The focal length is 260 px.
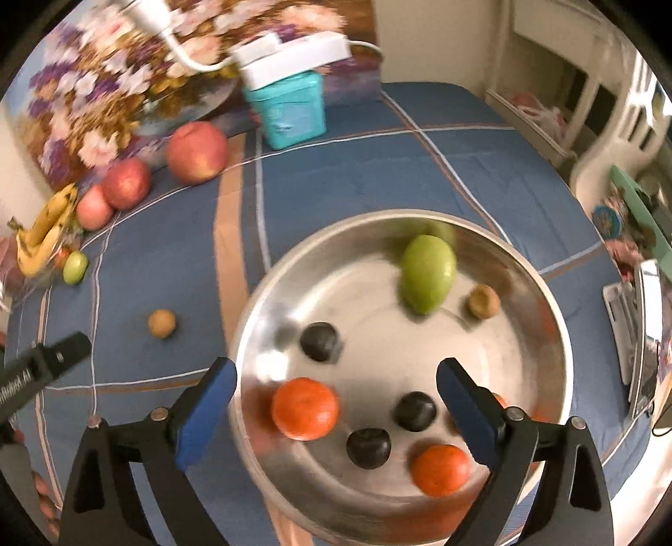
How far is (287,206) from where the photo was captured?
0.720ft

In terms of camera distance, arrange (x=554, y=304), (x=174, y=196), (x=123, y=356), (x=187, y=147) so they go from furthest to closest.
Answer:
(x=174, y=196), (x=187, y=147), (x=123, y=356), (x=554, y=304)

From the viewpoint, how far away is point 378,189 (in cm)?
22.1

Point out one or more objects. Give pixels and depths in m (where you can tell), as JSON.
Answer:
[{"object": "green mango", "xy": [428, 273], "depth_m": 0.158}, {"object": "white chair", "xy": [608, 139]}, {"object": "white power strip", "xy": [293, 52]}, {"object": "flower painting", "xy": [125, 84]}, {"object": "teal box", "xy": [290, 107], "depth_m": 0.222}, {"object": "steel bowl", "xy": [261, 303], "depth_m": 0.159}]

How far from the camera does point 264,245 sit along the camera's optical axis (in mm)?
205

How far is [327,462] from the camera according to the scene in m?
0.142

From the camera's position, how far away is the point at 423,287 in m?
0.159

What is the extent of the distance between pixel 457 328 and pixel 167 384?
0.233m

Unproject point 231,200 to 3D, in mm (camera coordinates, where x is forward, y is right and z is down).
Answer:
(232, -103, -87)

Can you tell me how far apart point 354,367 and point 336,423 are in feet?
0.134

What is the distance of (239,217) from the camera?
21.9 centimetres

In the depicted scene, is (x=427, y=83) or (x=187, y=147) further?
(x=427, y=83)

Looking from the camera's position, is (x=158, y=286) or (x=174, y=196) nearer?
(x=158, y=286)

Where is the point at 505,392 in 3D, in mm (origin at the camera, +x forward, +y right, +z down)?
(146, 124, 76)

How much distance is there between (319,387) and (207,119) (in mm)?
355

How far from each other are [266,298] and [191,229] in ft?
0.435

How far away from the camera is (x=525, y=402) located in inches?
5.35

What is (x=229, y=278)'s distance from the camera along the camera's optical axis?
0.198 m
